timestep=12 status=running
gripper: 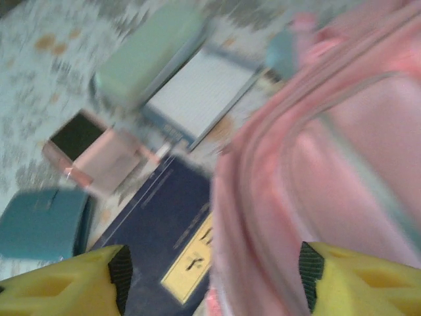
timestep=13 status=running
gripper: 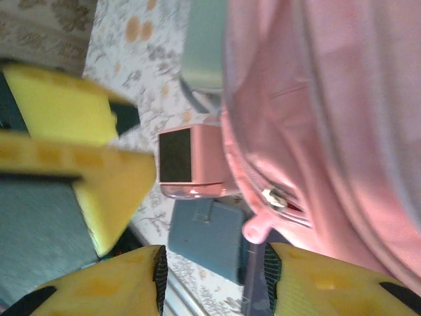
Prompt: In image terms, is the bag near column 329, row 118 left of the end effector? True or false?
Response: false

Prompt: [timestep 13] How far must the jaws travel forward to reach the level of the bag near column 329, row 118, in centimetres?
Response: 5.8 cm forward.

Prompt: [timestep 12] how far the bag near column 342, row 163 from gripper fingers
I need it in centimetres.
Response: Distance is 11.8 cm.

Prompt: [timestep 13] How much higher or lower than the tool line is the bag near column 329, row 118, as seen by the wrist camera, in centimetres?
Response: It's 3.4 cm up.

